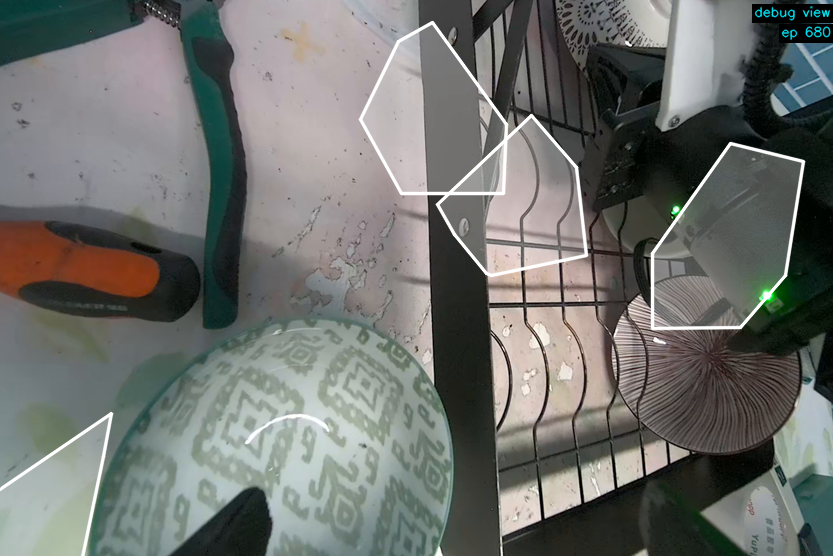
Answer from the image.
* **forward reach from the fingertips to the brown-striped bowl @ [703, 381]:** 16.9 centimetres.
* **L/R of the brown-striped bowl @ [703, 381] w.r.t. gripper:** Right.
